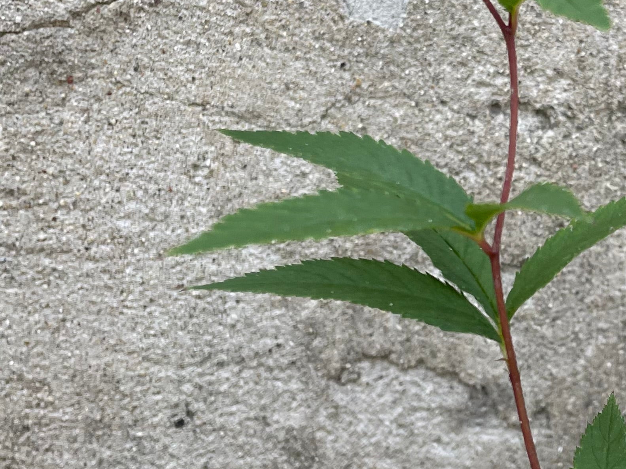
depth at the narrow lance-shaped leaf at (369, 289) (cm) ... 27.9
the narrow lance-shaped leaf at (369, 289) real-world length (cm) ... 6.4
